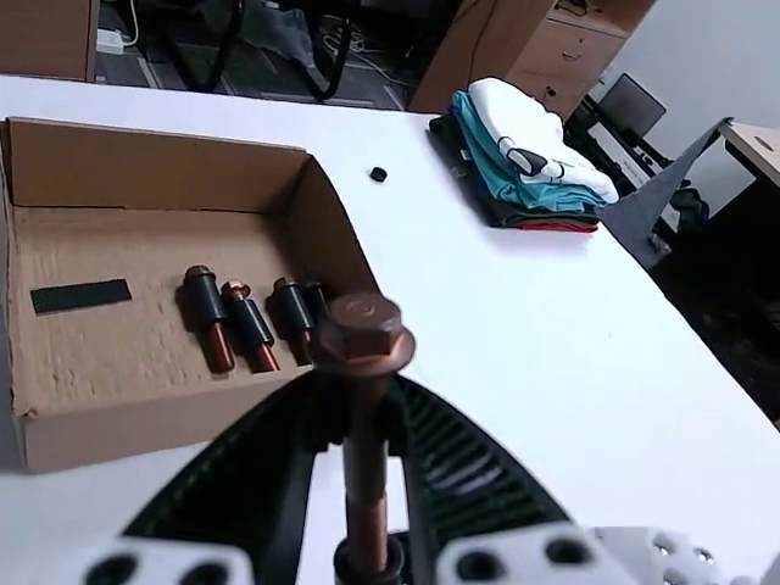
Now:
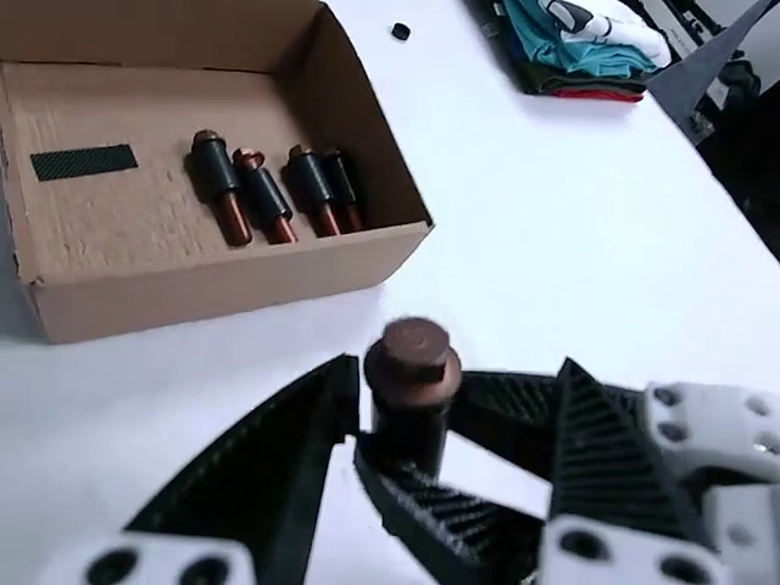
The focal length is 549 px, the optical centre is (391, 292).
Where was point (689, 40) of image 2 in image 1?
[640, 172]
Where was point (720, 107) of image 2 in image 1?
[675, 230]
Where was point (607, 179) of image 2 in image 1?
[570, 303]
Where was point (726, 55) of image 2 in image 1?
[675, 185]
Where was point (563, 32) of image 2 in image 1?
[522, 175]
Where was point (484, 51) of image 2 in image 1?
[452, 191]
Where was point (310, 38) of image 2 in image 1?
[296, 183]
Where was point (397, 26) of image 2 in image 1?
[376, 169]
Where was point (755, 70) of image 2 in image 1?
[702, 196]
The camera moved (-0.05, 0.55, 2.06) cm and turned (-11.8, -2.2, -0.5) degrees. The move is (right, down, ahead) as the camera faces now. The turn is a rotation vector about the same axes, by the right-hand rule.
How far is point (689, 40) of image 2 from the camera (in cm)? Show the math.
Same point in image 1: (640, 172)
Lens distortion: small
Without the rotation = (640, 172) rotated by (11.8, 2.2, 0.5) degrees = (686, 45)
Parallax in y = 45 - 40 = 5 px, too small to triangulate
Estimated depth ≈ 231.4 cm
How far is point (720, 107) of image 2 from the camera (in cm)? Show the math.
Same point in image 1: (675, 230)
Lens distortion: small
Without the rotation = (675, 230) rotated by (11.8, 2.2, 0.5) degrees = (717, 111)
Parallax in y = 111 - 107 = 4 px, too small to triangulate
Estimated depth ≈ 222.5 cm
